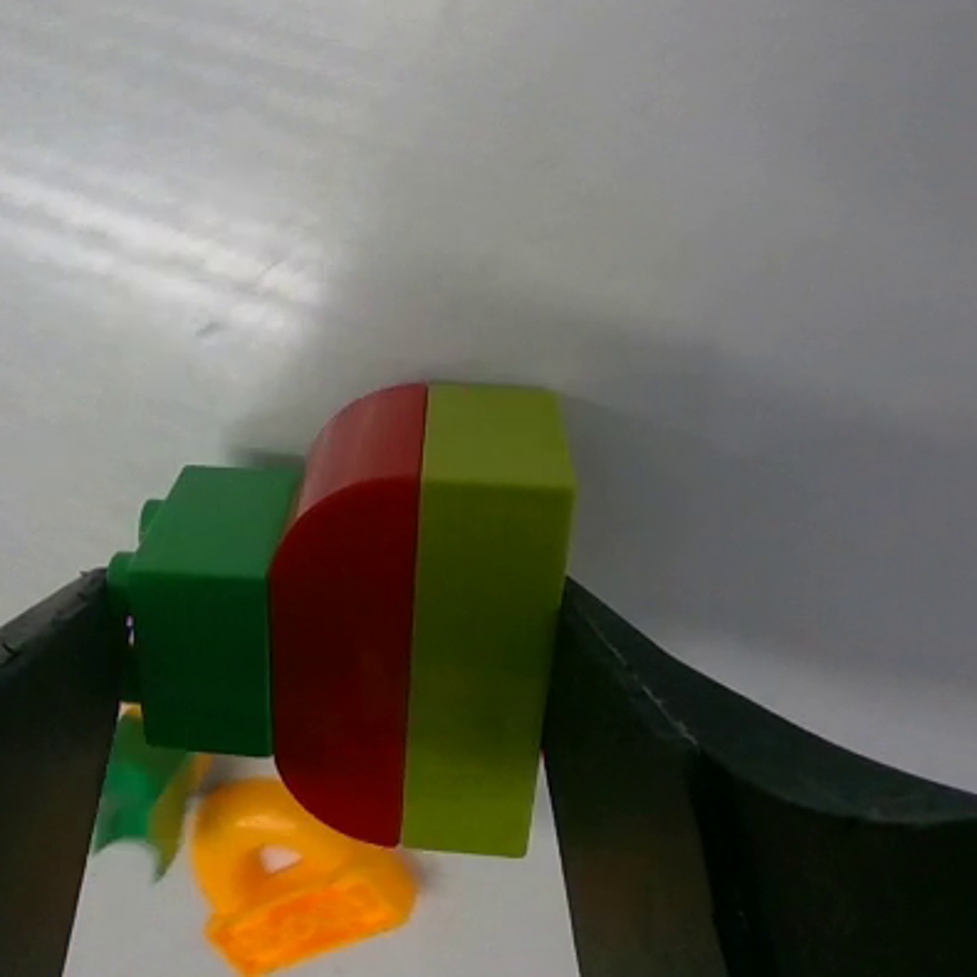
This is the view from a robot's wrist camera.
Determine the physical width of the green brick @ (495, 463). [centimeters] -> 1.8 centimeters
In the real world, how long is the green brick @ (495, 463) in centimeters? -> 6.7 centimeters
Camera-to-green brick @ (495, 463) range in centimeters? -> 12.1 centimeters
